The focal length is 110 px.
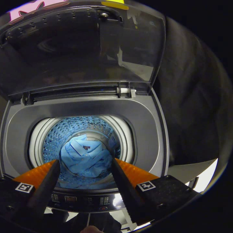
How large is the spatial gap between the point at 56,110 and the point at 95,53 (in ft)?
0.496

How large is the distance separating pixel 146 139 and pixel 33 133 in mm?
266

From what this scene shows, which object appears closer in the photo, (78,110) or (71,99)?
(71,99)

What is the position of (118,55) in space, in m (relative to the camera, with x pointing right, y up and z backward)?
(0.012, 0.108, -0.140)

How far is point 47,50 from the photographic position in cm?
9.9

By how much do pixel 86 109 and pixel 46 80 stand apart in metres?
0.103

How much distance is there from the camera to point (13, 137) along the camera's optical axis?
0.478 feet

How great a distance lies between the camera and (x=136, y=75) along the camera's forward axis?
7.23 inches

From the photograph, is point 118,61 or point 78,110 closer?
point 118,61

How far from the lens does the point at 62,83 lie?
0.165 m

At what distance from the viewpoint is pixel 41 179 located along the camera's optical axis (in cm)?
6.8

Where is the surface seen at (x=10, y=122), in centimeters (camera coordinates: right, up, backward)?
(-22.3, -1.2, -14.4)

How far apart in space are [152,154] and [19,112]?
0.955 ft

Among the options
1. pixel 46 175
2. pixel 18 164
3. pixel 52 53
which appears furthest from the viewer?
pixel 18 164

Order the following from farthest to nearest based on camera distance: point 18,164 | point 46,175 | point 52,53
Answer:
point 18,164
point 52,53
point 46,175

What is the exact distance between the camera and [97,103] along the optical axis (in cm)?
19.6

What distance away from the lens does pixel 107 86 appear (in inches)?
7.61

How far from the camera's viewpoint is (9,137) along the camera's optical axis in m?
0.134

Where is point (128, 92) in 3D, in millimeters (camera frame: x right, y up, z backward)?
(25, 52, -200)

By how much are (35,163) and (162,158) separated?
0.921ft

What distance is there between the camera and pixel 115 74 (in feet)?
0.572

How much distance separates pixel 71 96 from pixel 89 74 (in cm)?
6.4

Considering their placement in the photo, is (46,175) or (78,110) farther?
(78,110)
